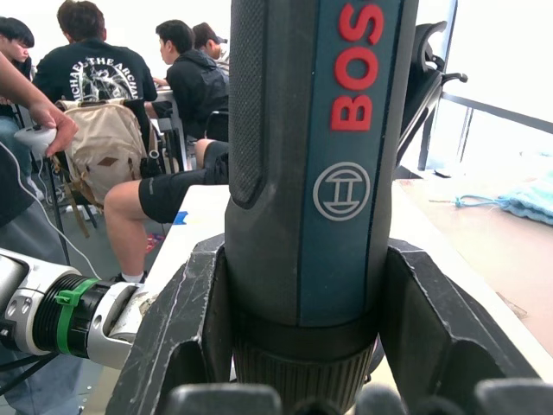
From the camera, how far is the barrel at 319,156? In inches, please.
Roughly 2.4 in
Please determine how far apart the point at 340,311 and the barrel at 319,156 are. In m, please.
Roughly 0.033 m
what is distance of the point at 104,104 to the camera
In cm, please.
Roughly 121.1 cm
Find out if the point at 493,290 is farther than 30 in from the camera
Nope
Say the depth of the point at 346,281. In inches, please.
Roughly 2.7 in
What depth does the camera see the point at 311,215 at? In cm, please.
Roughly 6.3 cm
